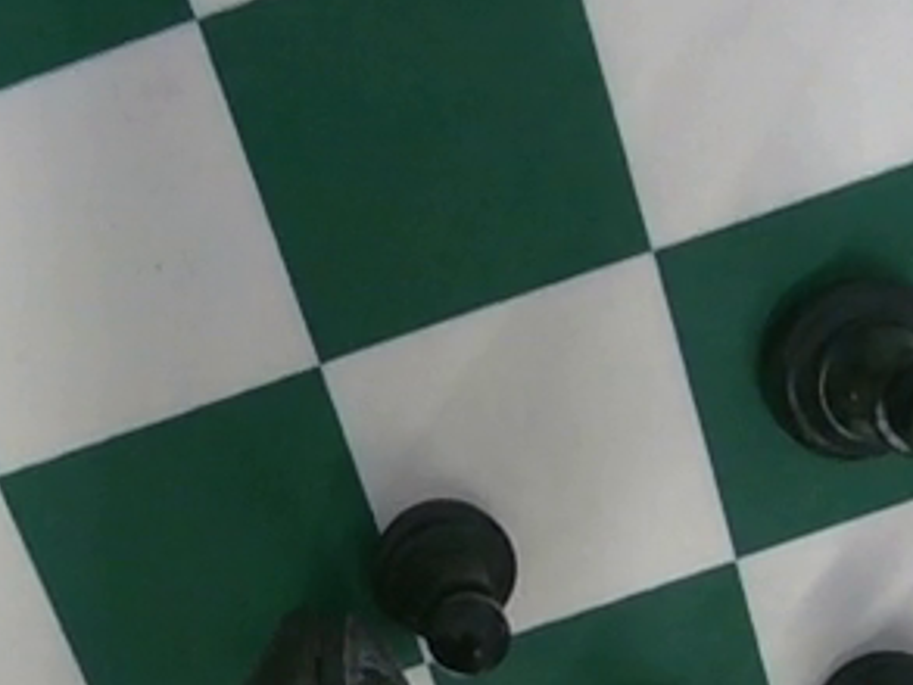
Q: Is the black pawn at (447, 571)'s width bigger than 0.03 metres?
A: no
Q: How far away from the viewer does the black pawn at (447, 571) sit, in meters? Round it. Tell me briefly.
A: 0.15 metres, roughly.
